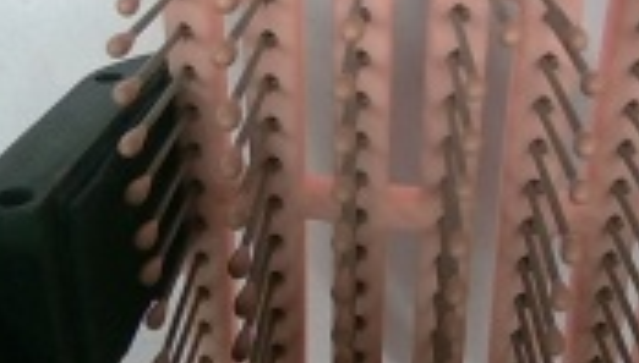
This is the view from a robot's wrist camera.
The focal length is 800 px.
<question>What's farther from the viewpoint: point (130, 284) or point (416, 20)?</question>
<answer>I'd go with point (416, 20).</answer>
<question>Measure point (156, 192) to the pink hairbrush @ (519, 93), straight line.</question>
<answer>42 millimetres or so.</answer>
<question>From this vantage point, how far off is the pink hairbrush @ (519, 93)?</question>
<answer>I'd estimate 90 millimetres.</answer>
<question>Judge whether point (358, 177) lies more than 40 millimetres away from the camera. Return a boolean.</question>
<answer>True</answer>
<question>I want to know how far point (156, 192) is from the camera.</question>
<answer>The camera is 88 millimetres from point (156, 192).</answer>
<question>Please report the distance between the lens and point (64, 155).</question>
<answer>Depth: 77 millimetres.</answer>
